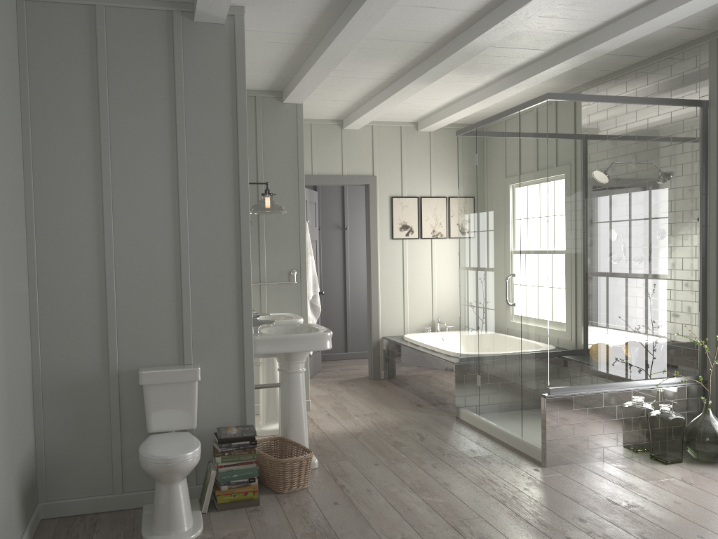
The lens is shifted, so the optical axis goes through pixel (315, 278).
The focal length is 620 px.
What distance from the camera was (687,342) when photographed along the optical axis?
4.22 metres

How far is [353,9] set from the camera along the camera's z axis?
11.1ft

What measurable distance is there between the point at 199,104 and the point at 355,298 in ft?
16.0

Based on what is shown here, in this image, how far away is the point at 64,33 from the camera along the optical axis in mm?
3264

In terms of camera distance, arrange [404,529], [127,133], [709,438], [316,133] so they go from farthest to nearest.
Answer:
[316,133], [709,438], [127,133], [404,529]

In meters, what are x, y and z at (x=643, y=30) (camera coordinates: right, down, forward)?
(1.97, -1.49, 3.73)

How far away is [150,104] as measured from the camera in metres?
3.39

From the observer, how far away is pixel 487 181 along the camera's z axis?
15.1 ft

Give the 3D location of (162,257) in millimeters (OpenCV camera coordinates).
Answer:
(-848, -122, 3430)

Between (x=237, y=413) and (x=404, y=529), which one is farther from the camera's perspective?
(x=237, y=413)

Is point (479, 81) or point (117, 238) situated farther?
point (479, 81)

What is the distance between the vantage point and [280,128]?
17.5 feet

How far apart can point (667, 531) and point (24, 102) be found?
388 cm

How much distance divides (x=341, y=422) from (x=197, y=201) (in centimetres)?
244

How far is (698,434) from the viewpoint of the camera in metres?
3.92

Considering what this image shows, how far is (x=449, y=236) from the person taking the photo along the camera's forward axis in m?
6.89

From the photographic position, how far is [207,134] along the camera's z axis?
346cm

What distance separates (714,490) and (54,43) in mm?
4378

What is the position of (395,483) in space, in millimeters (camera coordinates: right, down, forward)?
(475, 1226, 3715)

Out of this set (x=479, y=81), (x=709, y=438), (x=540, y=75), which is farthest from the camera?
(x=479, y=81)

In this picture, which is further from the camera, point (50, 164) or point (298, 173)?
point (298, 173)

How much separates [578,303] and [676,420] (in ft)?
3.09

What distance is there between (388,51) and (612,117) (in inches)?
60.8
